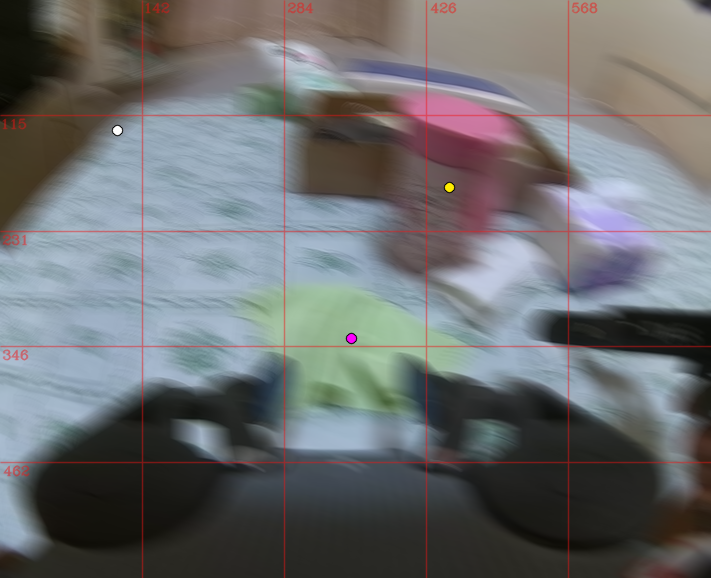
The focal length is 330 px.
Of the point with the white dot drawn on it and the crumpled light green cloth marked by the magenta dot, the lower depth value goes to the crumpled light green cloth marked by the magenta dot.
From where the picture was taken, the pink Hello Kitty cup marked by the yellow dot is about 22.1 cm away.
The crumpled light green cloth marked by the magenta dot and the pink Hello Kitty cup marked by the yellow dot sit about 12.6 cm from each other.
